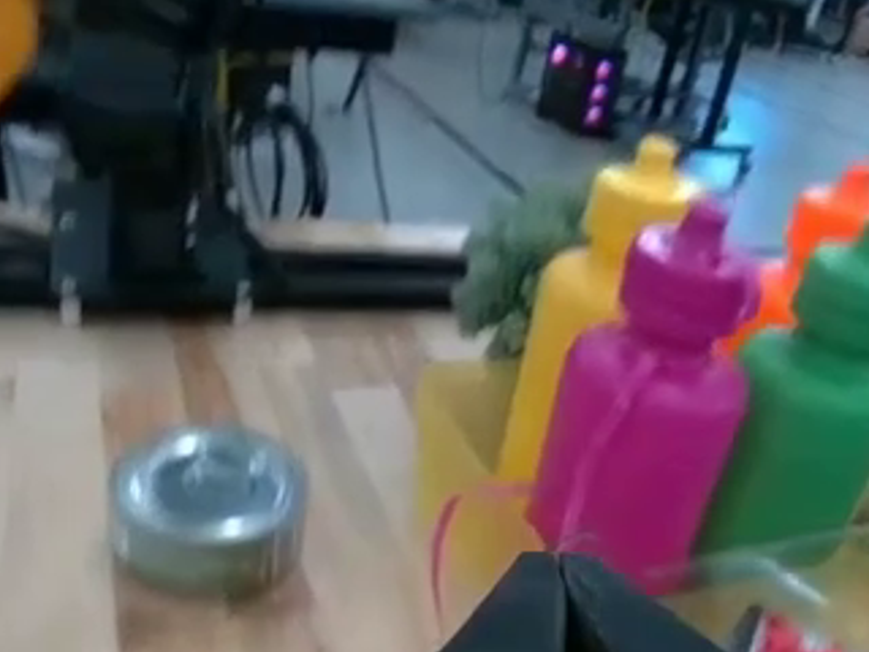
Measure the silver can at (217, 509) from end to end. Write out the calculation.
True span ≈ 8.0 cm
Edges: (109, 502), (302, 515)
Span in pixels = √((302 - 109)² + (515 - 502)²) = 193 px
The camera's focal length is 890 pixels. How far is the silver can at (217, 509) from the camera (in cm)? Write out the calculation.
Depth = focal length · true span / span in pixels = 890 · 8.0 / 193 = 36.9 cm
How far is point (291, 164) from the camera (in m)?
1.528
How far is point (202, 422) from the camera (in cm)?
49.1
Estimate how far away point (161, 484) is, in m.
0.385
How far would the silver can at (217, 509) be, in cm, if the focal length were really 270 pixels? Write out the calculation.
Depth = focal length · true span / span in pixels = 270 · 8.0 / 193 = 11.2 cm
